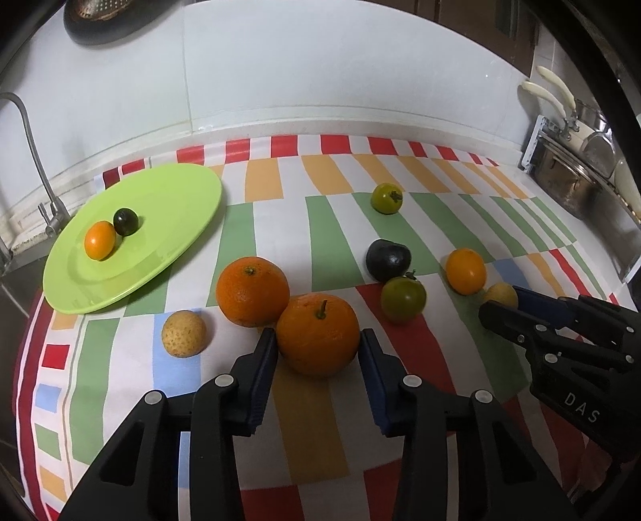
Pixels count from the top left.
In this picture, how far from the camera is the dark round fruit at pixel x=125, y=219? ~17.3 cm
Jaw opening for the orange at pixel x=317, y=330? ~3.7 cm
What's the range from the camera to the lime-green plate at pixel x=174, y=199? ~21.8 cm
